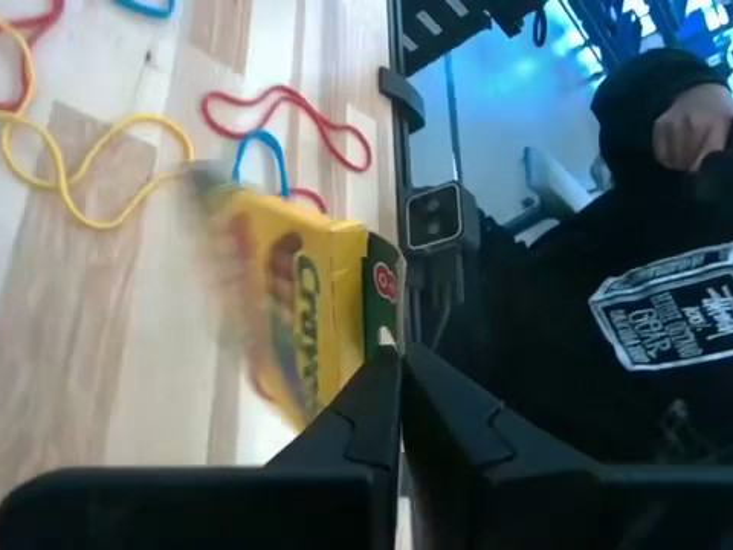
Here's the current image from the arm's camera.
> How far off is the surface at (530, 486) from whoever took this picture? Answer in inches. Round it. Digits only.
2
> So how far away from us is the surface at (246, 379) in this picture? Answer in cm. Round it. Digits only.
24
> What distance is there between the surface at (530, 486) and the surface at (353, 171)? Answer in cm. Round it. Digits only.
32
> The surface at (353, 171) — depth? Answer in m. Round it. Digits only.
0.35
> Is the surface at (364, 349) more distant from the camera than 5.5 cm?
yes
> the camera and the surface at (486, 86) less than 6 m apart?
yes
